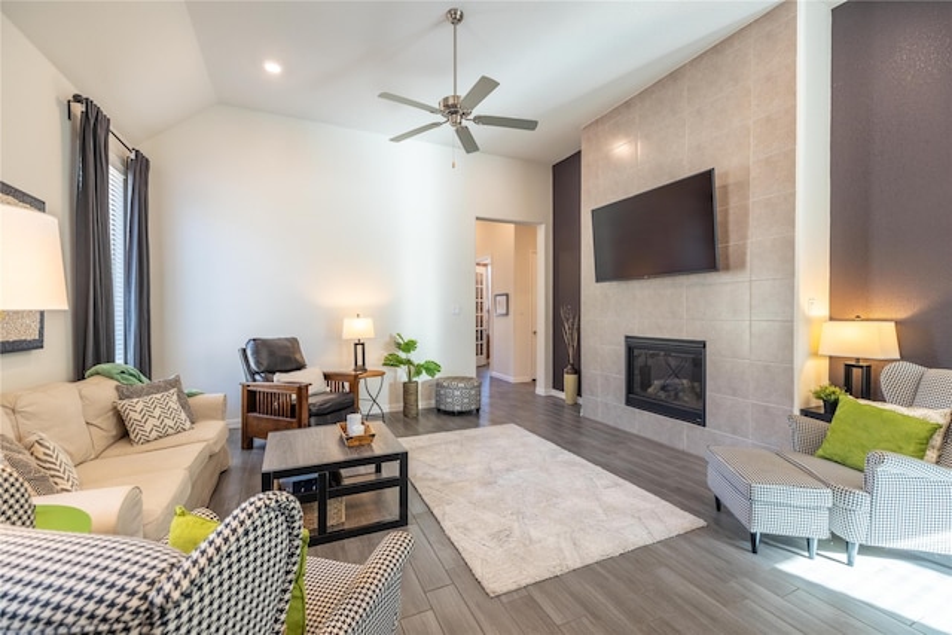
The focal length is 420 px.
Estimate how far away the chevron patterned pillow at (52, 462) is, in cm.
178.1
